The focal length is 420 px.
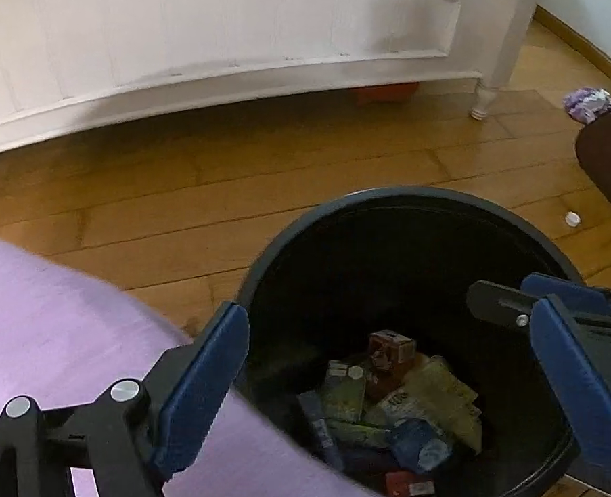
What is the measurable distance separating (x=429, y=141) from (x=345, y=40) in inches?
15.18

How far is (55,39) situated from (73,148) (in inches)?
16.34

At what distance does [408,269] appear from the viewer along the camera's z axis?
418mm

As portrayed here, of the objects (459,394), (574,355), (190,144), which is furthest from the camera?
(190,144)

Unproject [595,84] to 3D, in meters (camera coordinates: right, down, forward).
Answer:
(1.248, -0.702, 1.401)

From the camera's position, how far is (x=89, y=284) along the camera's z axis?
0.556ft

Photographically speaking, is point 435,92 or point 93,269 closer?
point 93,269

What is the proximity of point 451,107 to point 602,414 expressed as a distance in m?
1.295

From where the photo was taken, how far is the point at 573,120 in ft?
3.962

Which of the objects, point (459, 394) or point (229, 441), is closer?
point (229, 441)

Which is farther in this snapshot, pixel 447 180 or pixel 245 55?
pixel 447 180

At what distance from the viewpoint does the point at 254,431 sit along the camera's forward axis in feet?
0.441

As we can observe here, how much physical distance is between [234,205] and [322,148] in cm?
28.6

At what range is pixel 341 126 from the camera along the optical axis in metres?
1.120

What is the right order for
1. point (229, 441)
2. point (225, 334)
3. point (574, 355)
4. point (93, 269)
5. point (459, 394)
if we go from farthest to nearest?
point (93, 269) > point (459, 394) > point (229, 441) > point (225, 334) > point (574, 355)

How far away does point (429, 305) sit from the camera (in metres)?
0.454

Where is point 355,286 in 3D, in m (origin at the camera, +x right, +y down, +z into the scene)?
(0.051, 0.039, 0.431)

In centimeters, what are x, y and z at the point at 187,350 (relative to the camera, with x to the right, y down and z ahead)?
(-3.0, 2.5, 9.8)

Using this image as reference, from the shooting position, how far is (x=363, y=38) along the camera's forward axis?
2.894ft

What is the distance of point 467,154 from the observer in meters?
1.072

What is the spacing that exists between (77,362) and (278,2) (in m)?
0.825

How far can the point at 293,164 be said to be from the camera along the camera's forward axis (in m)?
1.024

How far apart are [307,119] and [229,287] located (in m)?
0.555
